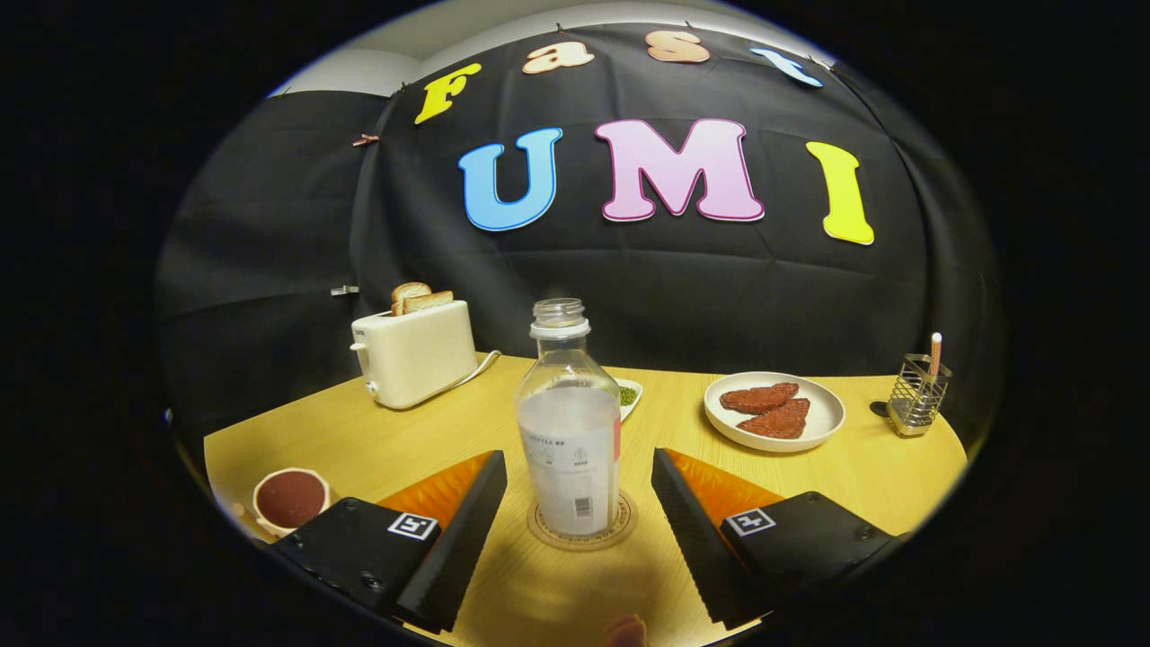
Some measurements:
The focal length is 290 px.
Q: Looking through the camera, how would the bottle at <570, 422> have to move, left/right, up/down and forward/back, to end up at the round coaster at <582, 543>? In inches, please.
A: 0.2 in to the right; 4.7 in down; 1.0 in forward
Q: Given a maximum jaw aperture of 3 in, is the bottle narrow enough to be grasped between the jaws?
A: yes
